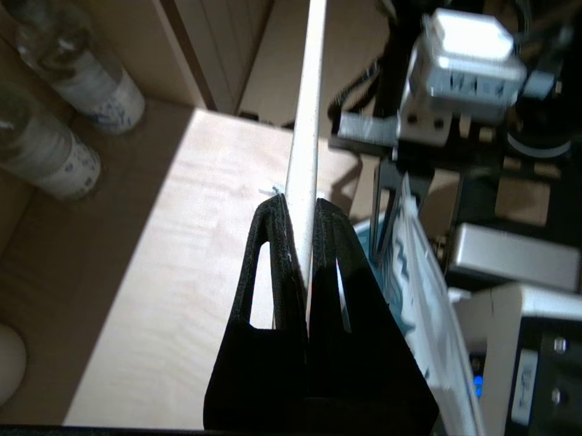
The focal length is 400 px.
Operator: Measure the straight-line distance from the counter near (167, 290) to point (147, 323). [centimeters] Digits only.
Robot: 3.9
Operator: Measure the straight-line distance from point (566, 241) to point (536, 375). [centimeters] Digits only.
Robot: 31.8
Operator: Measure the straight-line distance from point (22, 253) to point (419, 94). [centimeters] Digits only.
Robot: 44.3
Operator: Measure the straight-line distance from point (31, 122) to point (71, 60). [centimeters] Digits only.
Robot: 6.8
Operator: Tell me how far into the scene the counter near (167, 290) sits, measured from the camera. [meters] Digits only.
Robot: 0.410
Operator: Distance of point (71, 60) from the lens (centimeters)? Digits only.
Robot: 34.9
